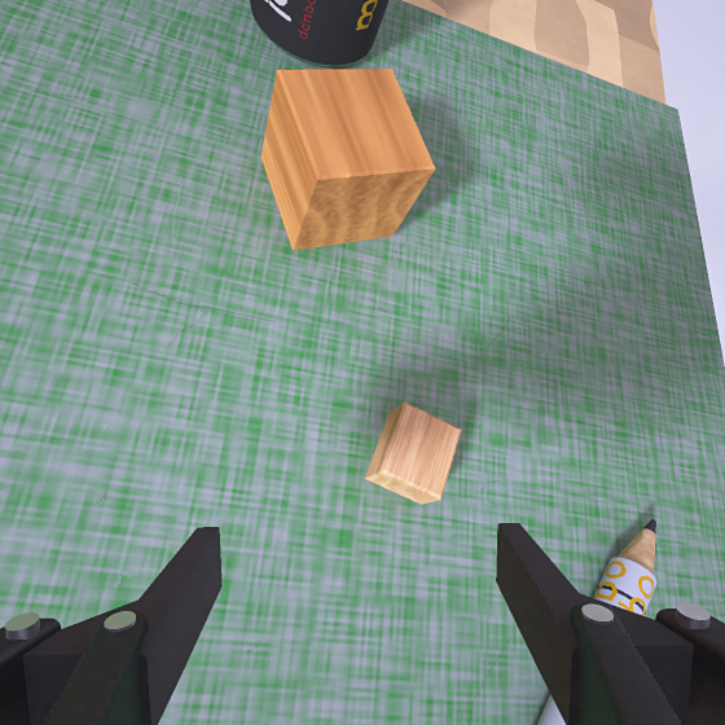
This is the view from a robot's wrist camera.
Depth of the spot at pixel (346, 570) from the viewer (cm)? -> Roughly 18.8 cm from the viewpoint.
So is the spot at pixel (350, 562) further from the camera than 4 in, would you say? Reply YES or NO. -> YES
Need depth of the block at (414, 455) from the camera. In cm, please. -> Maybe 18.9 cm.
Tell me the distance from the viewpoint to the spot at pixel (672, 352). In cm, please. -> I'd estimate 27.4 cm.
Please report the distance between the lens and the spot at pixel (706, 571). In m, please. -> I'd say 0.234 m.
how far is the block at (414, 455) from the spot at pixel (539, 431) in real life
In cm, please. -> They're about 7.4 cm apart.
